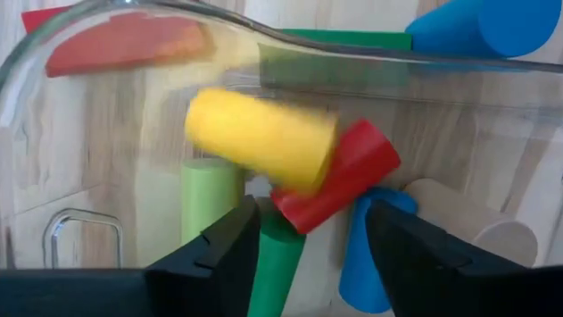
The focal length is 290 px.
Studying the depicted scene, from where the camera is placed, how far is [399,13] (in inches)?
5.88

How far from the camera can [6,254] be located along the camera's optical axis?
0.161 meters

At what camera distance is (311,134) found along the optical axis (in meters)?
0.115

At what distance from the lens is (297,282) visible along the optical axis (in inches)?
6.92

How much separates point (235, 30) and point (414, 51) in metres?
0.088

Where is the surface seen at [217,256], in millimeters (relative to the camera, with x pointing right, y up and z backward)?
(-14, -21, -63)

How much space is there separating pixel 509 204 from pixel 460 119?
6.6 centimetres

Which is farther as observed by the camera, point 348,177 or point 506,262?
point 348,177

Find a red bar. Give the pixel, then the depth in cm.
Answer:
[122,41], 12.8 cm

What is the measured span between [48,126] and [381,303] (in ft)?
0.628

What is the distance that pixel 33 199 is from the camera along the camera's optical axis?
0.510 ft

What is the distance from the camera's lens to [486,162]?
0.556 feet

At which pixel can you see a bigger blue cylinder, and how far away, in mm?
(484, 25), 95 mm

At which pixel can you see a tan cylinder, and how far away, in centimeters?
(475, 226), 11.4 centimeters

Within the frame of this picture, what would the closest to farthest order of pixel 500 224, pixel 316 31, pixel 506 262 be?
pixel 506 262
pixel 500 224
pixel 316 31

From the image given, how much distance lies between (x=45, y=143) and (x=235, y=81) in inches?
4.07

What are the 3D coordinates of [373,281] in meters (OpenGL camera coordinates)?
(0.045, -0.061, -0.140)

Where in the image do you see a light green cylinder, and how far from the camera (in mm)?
[210,195], 129 mm

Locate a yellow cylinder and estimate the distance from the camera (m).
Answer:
(260,138), 0.116 m

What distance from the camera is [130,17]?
0.126 meters

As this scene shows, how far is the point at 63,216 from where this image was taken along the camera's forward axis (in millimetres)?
159

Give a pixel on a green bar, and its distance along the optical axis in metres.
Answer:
(354,38), 0.138 metres

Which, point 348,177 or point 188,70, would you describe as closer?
point 348,177
